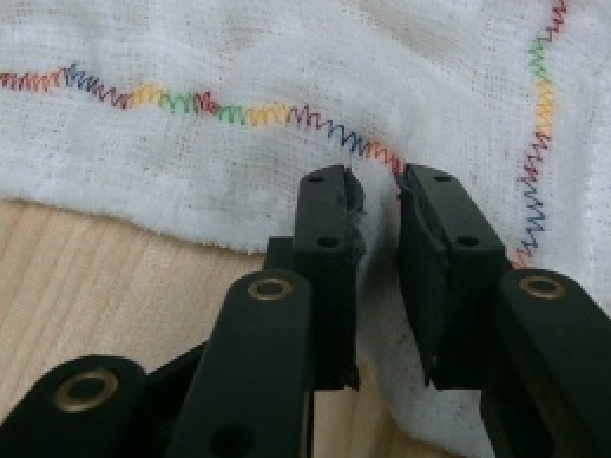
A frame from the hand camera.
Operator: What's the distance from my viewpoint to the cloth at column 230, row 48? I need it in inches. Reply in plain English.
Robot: From where the picture was taken, the cloth at column 230, row 48 is about 5 in away.
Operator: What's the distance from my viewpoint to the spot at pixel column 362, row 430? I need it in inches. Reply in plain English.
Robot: From where the picture was taken, the spot at pixel column 362, row 430 is about 4 in away.
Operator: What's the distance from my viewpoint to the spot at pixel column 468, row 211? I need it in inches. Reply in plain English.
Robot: From where the picture was taken, the spot at pixel column 468, row 211 is about 3 in away.
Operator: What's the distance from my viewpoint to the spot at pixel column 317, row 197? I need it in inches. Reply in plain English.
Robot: From where the picture was taken, the spot at pixel column 317, row 197 is about 4 in away.
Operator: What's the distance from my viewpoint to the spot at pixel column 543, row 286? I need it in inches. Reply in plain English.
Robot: From where the picture was taken, the spot at pixel column 543, row 286 is about 3 in away.
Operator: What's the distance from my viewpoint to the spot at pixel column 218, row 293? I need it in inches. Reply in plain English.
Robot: From where the picture was taken, the spot at pixel column 218, row 293 is about 4 in away.
